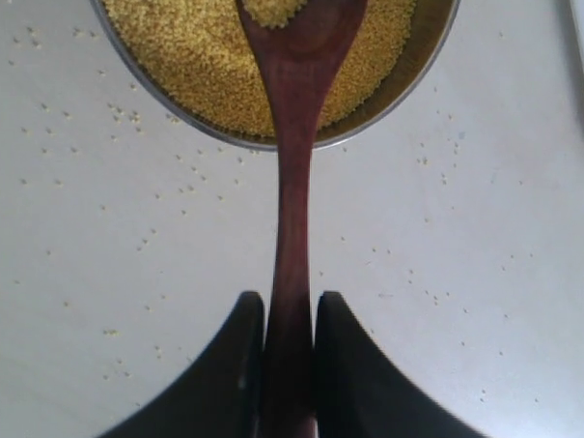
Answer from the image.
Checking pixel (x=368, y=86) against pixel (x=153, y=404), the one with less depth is pixel (x=153, y=404).
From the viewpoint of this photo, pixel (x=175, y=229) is 9.7 inches away.
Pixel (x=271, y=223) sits 10.3 inches from the camera.
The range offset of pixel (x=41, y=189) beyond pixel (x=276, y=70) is 4.2 inches.
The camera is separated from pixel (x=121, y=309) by 9.8 inches.
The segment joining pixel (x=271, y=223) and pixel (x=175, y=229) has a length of 2.0 inches.
